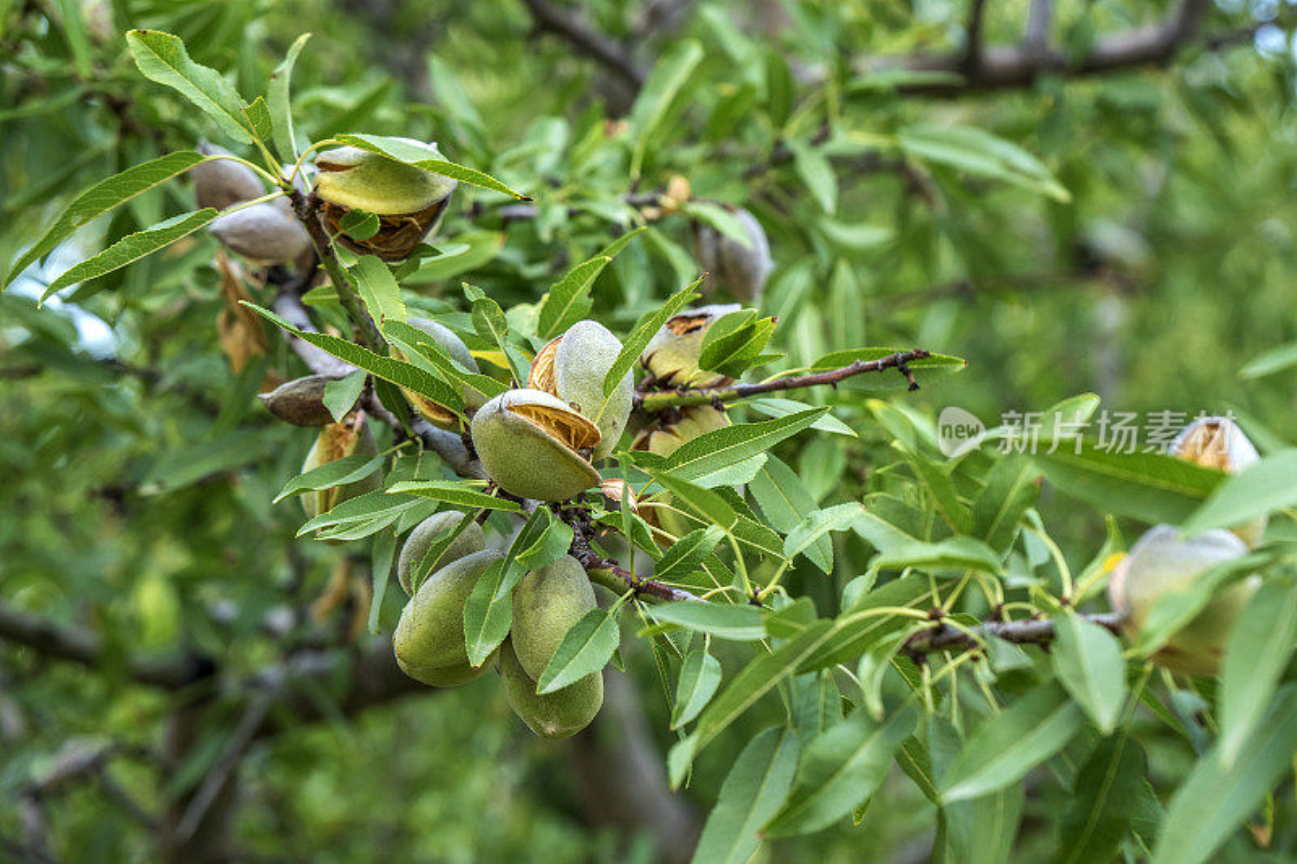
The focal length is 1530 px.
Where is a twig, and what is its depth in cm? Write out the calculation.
Location: (775, 384)
Endpoints: (636, 404), (931, 355)
Size in the image = √((931 - 636)² + (404 - 355)²) = 299 px
True size ≈ 9.0 cm
Depth = focal length × true size / size in the image = 1530 × 9.0 / 299 = 46.1 cm
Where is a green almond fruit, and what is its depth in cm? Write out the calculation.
Location: (1177, 576)
Endpoints: (1150, 529), (1216, 670)
Size in the image = √((1216 - 1150)² + (670 - 529)²) = 156 px
True size ≈ 3.6 cm
Depth = focal length × true size / size in the image = 1530 × 3.6 / 156 = 35.3 cm
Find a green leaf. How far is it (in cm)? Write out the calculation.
Location: (375, 363)
Endpoints: (243, 303), (462, 402)
Size in the image = √((462 - 243)² + (402 - 303)²) = 240 px
True size ≈ 6.5 cm
Depth = focal length × true size / size in the image = 1530 × 6.5 / 240 = 41.4 cm
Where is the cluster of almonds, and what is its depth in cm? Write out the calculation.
Location: (336, 196)
Endpoints: (200, 206), (449, 200)
Size in the image = √((449 - 200)² + (206 - 200)²) = 249 px
True size ≈ 7.5 cm
Depth = focal length × true size / size in the image = 1530 × 7.5 / 249 = 46.1 cm
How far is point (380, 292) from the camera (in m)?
0.434
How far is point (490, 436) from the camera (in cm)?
39.6
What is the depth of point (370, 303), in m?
0.428
